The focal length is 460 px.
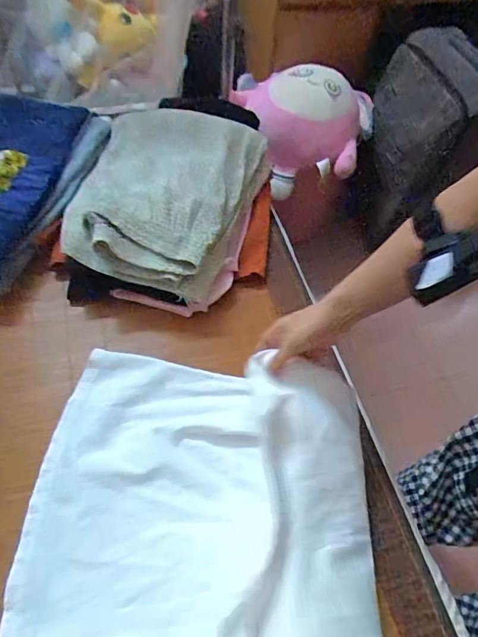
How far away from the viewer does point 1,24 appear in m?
1.24

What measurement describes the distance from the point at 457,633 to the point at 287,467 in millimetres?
262

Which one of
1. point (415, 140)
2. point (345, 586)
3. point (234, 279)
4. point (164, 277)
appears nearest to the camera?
point (345, 586)

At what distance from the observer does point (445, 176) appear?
3.768 feet

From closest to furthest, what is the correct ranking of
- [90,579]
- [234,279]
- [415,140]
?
1. [90,579]
2. [234,279]
3. [415,140]

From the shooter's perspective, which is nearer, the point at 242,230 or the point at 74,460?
the point at 74,460

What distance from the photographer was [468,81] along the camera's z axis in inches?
45.73

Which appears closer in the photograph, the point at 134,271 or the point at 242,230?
the point at 134,271

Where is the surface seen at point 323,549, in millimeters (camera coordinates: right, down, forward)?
(85, 232, 458)

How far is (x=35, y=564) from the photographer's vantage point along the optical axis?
496mm

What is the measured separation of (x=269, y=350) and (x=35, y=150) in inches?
26.40

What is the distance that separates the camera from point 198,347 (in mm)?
670

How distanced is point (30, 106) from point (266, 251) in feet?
1.64

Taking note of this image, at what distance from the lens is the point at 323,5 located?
126.9 centimetres

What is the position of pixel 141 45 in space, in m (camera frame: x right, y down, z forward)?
(-0.286, -0.799, 1.336)

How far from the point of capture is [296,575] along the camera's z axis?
1.389ft

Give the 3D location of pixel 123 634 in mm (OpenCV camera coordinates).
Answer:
(-116, 320, 463)

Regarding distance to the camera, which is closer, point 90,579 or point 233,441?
point 90,579

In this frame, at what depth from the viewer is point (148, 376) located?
620 mm

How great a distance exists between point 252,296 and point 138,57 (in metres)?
1.06

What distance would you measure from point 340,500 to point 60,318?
0.47 metres

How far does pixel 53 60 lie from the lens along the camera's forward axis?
50.29 inches

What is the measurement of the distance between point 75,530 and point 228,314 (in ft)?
1.13
